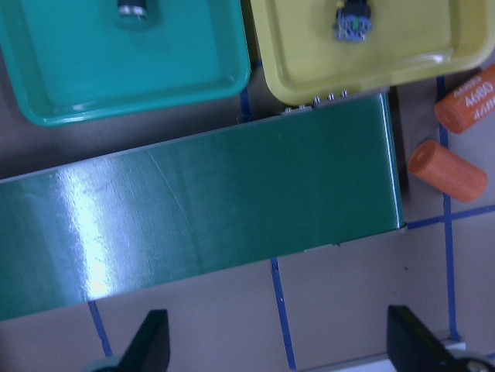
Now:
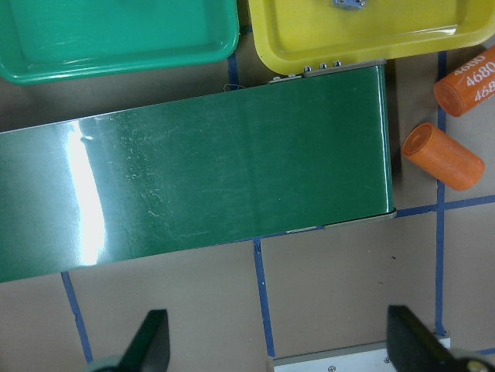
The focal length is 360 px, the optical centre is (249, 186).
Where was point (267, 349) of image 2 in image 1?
[288, 363]
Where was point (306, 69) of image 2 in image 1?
[315, 100]
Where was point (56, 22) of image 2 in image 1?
[79, 67]
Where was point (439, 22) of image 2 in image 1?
[436, 48]
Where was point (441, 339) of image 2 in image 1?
[455, 344]
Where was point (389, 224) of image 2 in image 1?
[400, 237]
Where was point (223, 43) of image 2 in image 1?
[234, 78]
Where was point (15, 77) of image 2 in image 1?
[42, 120]
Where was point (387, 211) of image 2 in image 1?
[398, 227]
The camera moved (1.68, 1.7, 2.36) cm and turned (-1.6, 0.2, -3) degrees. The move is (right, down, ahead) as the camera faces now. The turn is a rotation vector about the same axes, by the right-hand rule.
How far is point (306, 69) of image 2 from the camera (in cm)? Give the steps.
Same point in image 1: (315, 100)
Lens distortion: small
Without the rotation = (315, 100) rotated by (1.6, -0.2, 3) degrees = (319, 93)
Parallax in y = 93 - 69 = 24 px
Pixels from centre = 93 - 186 = -93 px
Depth = (focal length * move down - pixels from centre * move ahead) / parallax = (360 * 1.7 - (-93) * 2.36) / 24 = (612 - (-219.48)) / 24 = 831.48 / 24 = 34.6 cm
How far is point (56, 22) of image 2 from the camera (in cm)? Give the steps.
Same point in image 1: (79, 67)
Lens distortion: small
Without the rotation = (79, 67) rotated by (1.6, -0.2, 3) degrees = (83, 47)
Parallax in x = 83 - 56 = 27 px
Pixels from centre = 83 - 249 = -166 px
Depth = (focal length * move right - pixels from centre * move ahead) / parallax = (360 * 1.68 - (-166) * 2.36) / 27 = (604.8 - (-391.76)) / 27 = 996.56 / 27 = 36.9 cm
